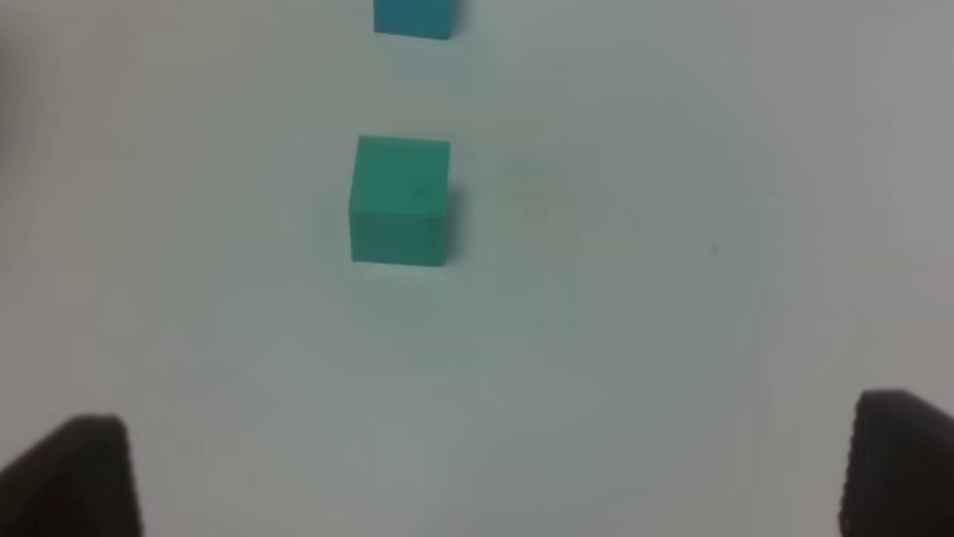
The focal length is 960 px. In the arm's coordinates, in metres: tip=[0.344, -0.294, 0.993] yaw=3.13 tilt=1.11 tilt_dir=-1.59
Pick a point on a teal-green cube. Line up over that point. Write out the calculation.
Teal-green cube: at (402, 173)
Where the gripper would land: below the picture
Gap right in the picture ≈ -0.012 m
Gap up in the picture ≈ 0.219 m
Picture right, in the arm's axes = (cos(yaw), sin(yaw)) = (cos(3.13), sin(3.13)) = (-1.000, 0.012)
Picture up, in the arm's axes = (-sin(yaw), cos(yaw)) = (-0.012, -1.000)
Move = gap right * picture right + gap up * picture up = -0.012 * (-1.000, 0.012) + 0.219 * (-0.012, -1.000) = (0.009, -0.219) m
New position = tip + move = (0.344, -0.294) + (0.009, -0.219) = (0.353, -0.513) m
Distance to move = sqrt(0.009^2 + (-0.219)^2) = 0.219 m
Lined up before the move (within 0.02 m)? 0.219 >= 0.02, so no
